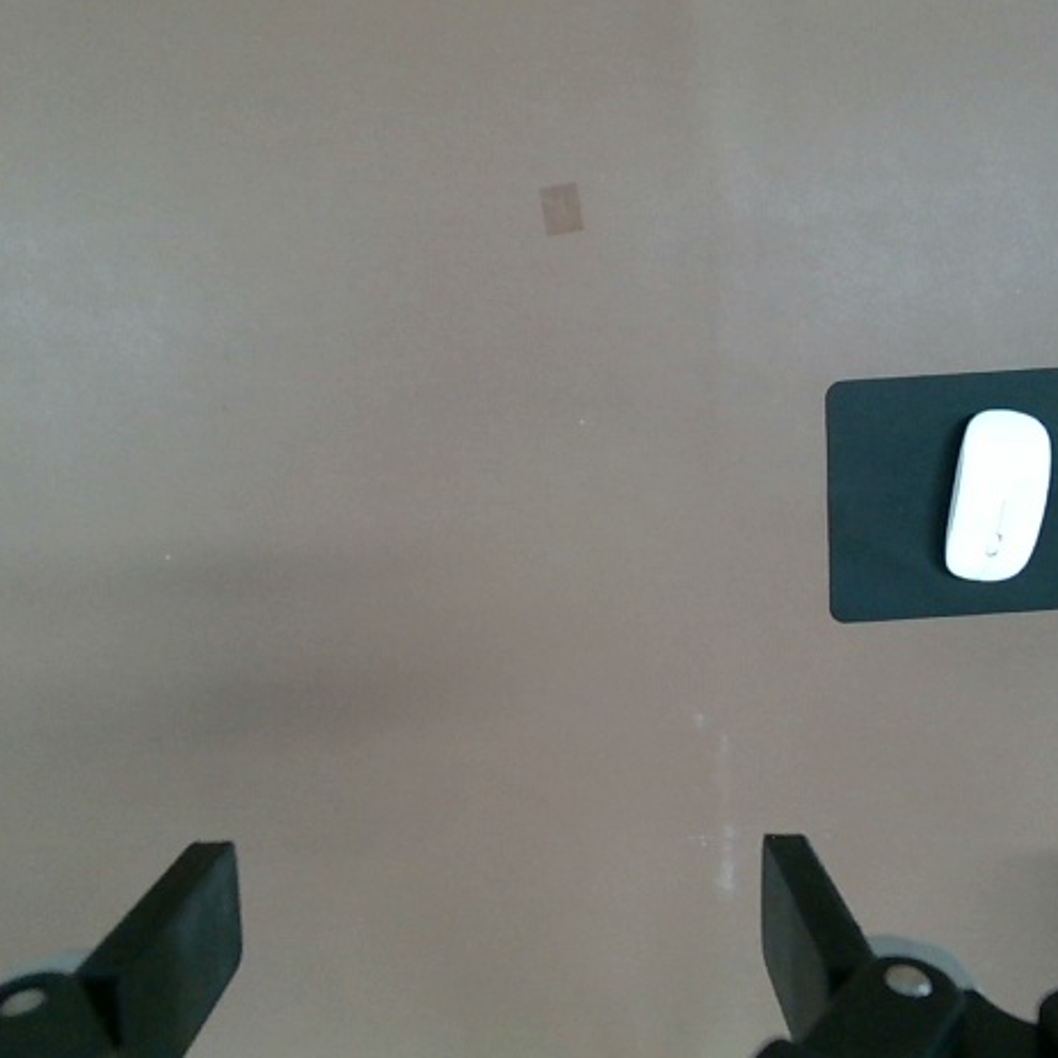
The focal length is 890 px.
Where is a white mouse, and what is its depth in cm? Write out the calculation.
Pixel: (1002, 476)
Opposite edges: (986, 582), (1012, 413)
Size in pixels = √((1012 − 986)² + (582 − 413)²) = 171 px
Actual size ≈ 11.2 cm
Distance = focal length × actual size / size in pixels = 890 × 11.2 / 171 = 58.3 cm
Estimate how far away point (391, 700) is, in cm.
60.9
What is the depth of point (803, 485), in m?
0.585
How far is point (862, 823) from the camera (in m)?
0.624
